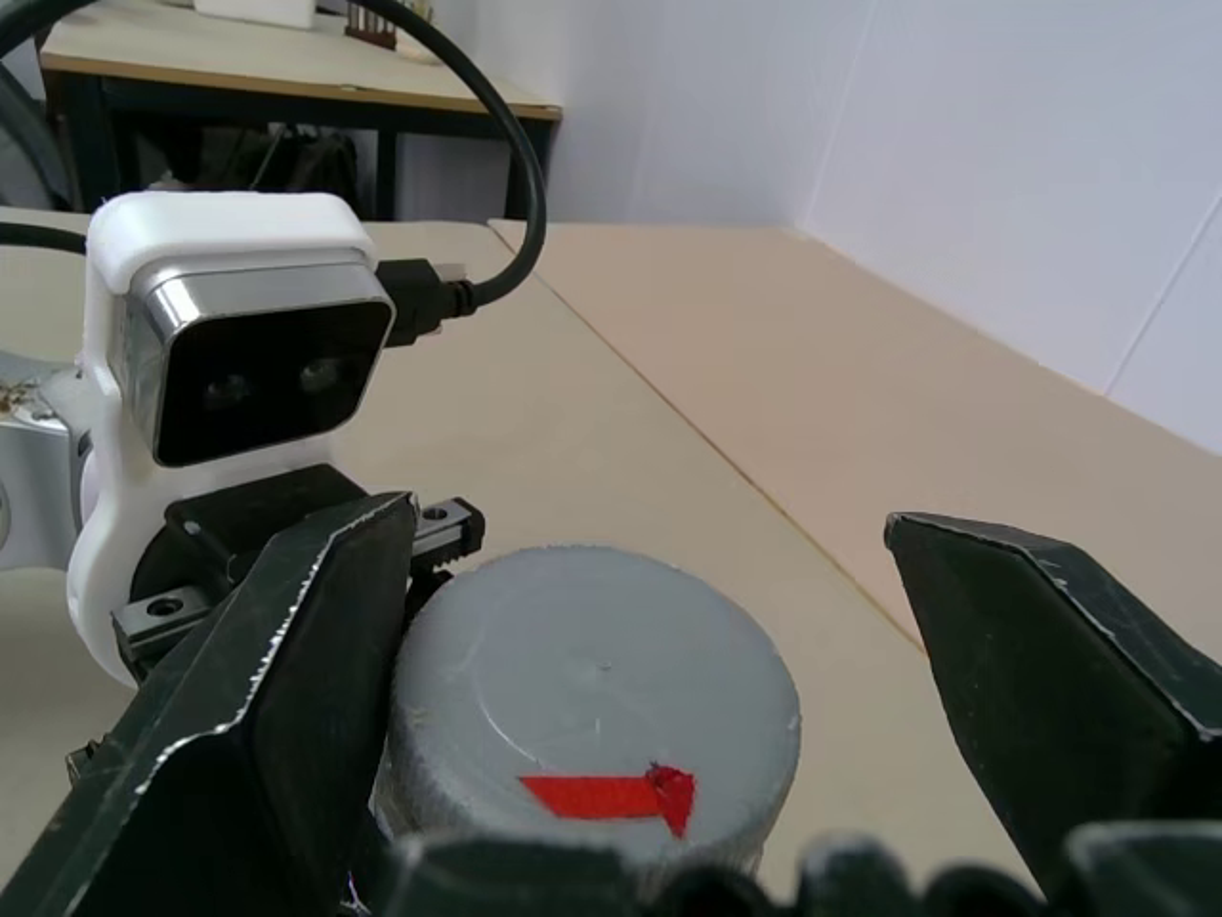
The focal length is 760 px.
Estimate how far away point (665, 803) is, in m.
0.070
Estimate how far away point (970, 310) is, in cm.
68.9
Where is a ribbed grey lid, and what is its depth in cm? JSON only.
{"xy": [602, 707], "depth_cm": 7.8}
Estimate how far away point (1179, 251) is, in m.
0.546
